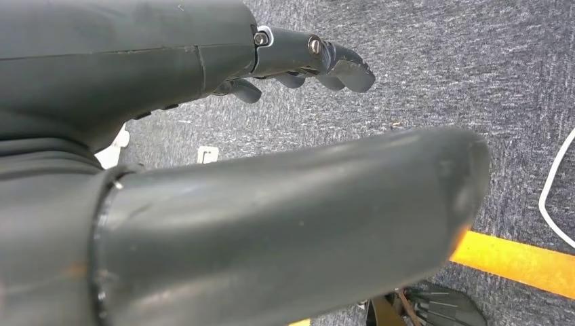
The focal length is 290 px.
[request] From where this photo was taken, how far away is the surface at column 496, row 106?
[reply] Roughly 41.5 centimeters from the viewpoint.
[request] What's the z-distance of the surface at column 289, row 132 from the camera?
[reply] 62.1 centimeters from the camera.
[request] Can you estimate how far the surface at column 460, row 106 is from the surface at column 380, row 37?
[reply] Around 19.3 centimeters, point to point.
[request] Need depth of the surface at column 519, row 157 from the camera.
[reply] It's 39.3 centimeters away.
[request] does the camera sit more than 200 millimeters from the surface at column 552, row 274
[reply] Yes.
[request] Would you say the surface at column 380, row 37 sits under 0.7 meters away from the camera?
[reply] Yes.
